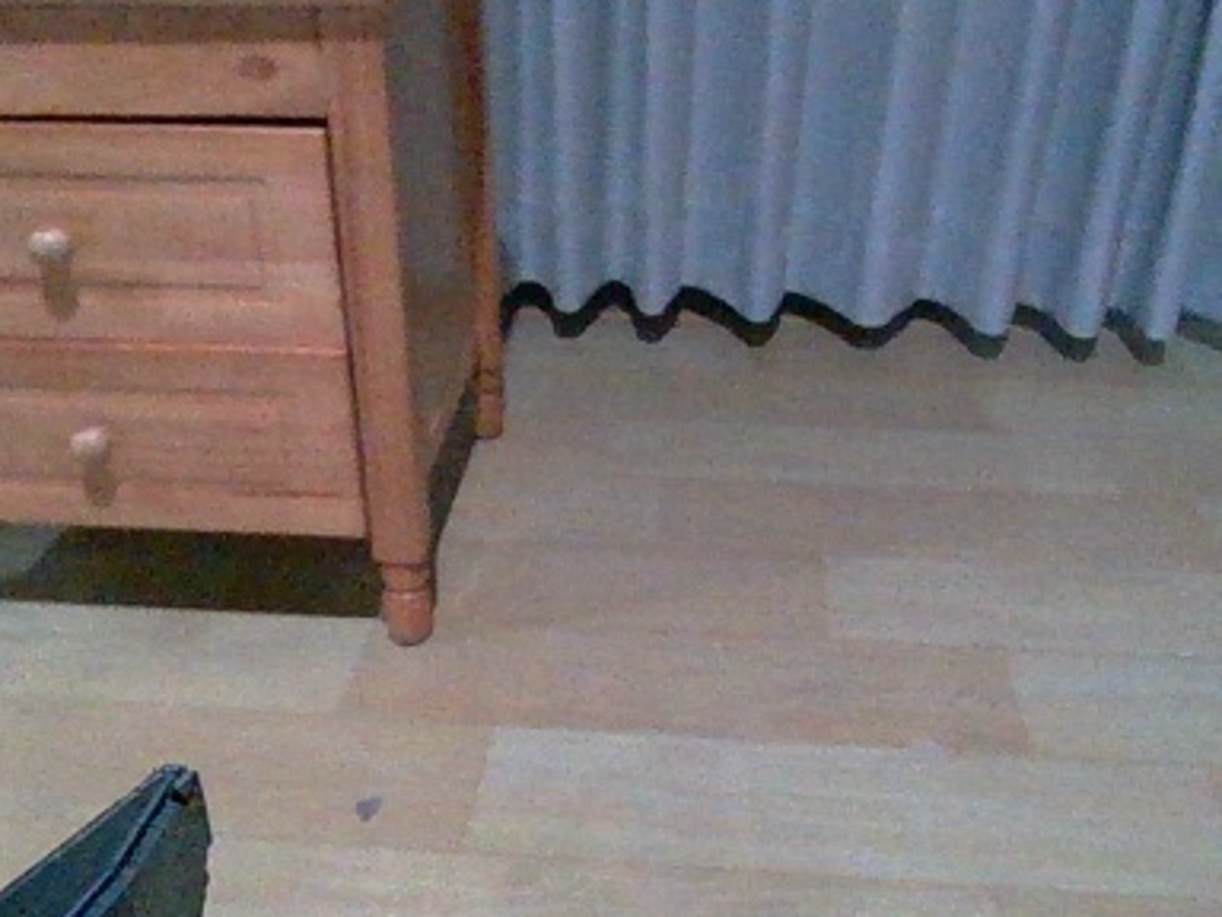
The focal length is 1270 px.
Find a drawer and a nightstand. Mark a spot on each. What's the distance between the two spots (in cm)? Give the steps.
Drawer: pixel (33, 230), depth ≈ 81.1 cm
Nightstand: pixel (112, 211), depth ≈ 80.3 cm
Difference across the image ≈ 5.6 cm
Depth difference = 81.1 - 80.3 = 0.8 cm
Total distance = sqrt(difference across the image^2 + depth difference^2) = sqrt(5.6^2 + 0.8^2) = 5.7 cm
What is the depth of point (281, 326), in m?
0.83
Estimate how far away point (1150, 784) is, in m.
0.87
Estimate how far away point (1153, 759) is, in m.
0.90
